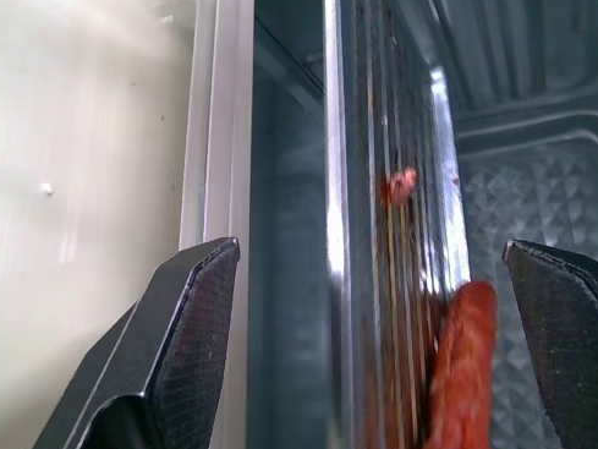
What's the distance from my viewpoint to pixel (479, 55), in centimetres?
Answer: 25.6
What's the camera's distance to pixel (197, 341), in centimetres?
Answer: 7.5
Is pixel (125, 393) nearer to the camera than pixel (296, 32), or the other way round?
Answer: pixel (125, 393)
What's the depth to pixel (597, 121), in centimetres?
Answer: 27.5
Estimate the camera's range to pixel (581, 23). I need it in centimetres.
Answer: 22.8
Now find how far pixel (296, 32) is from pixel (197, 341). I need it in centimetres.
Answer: 17.3
